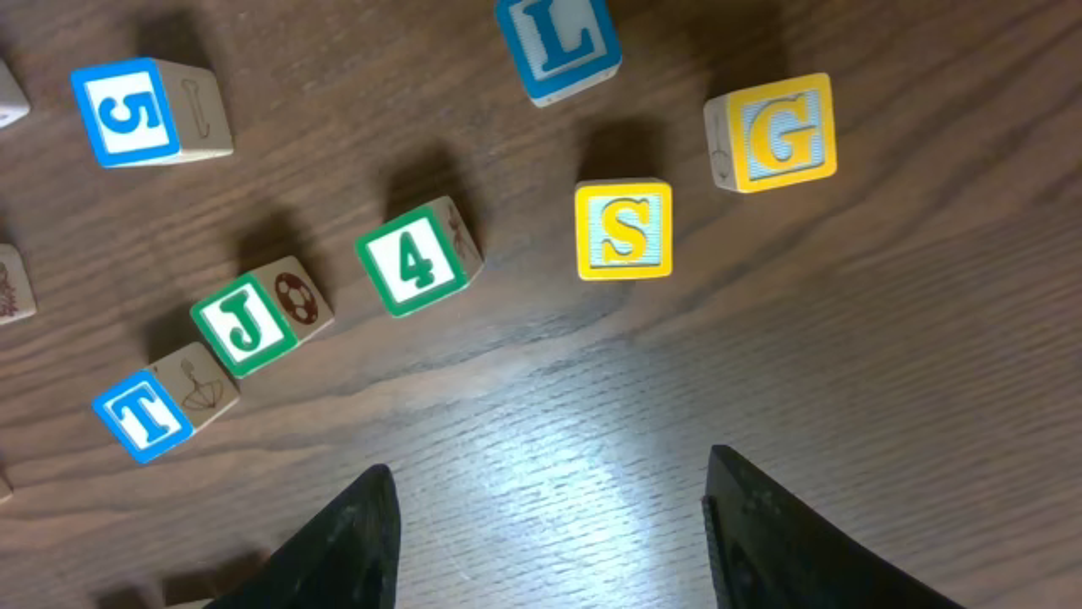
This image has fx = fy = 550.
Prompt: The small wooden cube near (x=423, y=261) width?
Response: 1.5 inches

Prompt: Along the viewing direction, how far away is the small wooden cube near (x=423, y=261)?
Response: 7.1 inches

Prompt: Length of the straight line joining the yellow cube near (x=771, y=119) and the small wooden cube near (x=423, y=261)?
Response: 4.6 inches

